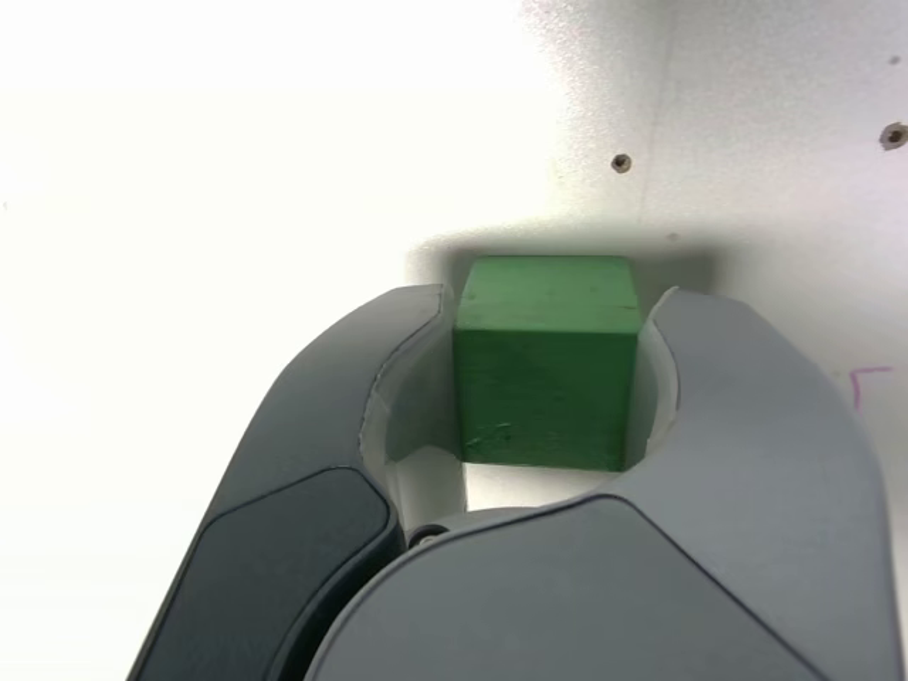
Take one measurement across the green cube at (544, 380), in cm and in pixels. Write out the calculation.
True size ≈ 5.0 cm
Edge pixels: (539, 465), (552, 256)
Size in the image = √((552 − 539)² + (465 − 256)²) = 209 px
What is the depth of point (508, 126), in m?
0.125
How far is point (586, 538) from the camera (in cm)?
5.9
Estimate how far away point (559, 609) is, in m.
0.052
